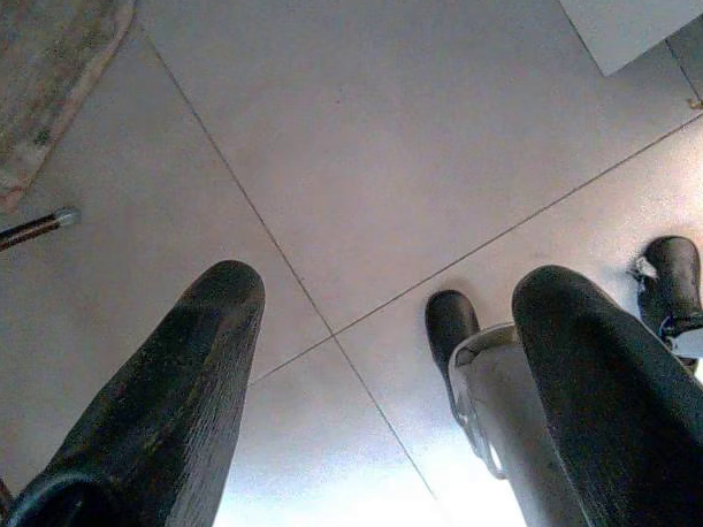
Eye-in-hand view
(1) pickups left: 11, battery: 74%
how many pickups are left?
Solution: There are 11 pickups left.
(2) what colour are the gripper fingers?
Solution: The gripper fingers are black.
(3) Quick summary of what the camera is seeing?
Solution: The wrist camera looks down past two dark gripper fingers at a tiled floor, with a piece of cloth at one corner and some dark and pale objects around the edges.
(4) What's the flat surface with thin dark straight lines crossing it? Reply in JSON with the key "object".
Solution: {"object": "tiled floor"}
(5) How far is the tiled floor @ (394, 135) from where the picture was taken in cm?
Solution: About 61.6 centimetres.
